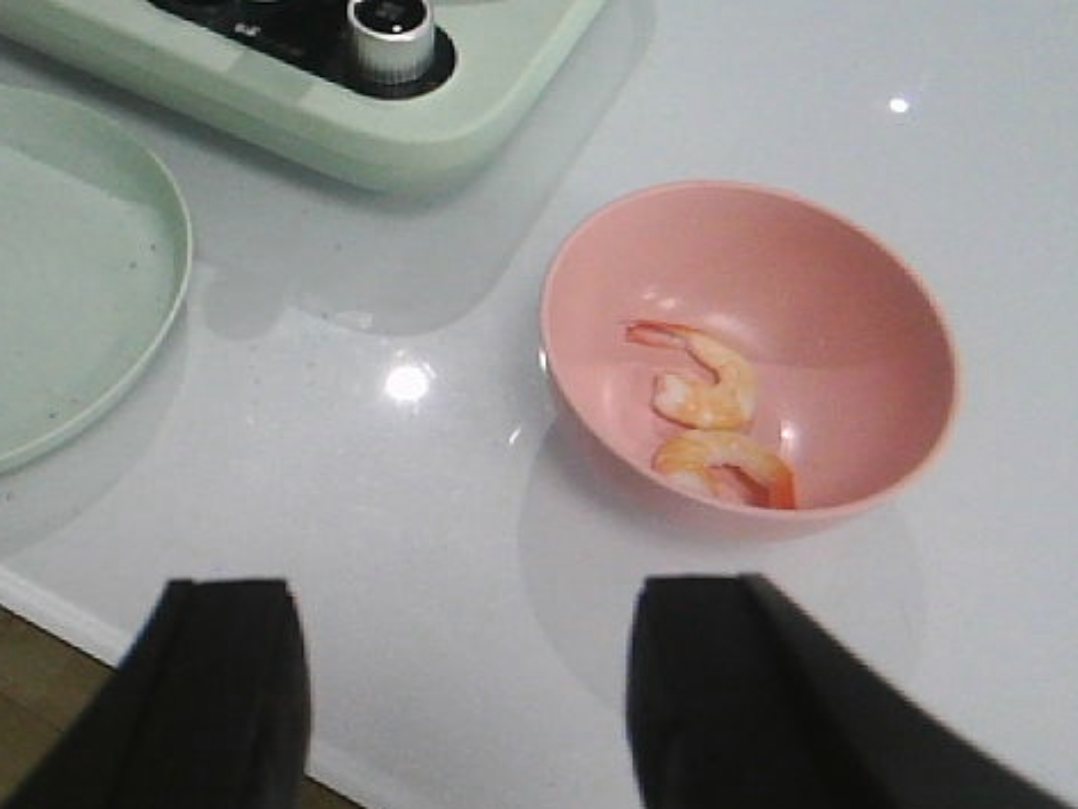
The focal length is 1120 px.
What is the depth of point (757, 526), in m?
0.330
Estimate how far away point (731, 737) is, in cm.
8.9
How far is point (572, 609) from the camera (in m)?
0.368
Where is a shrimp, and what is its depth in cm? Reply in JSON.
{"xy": [700, 458], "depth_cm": 38.3}
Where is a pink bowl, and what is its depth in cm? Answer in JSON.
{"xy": [759, 268], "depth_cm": 41.0}
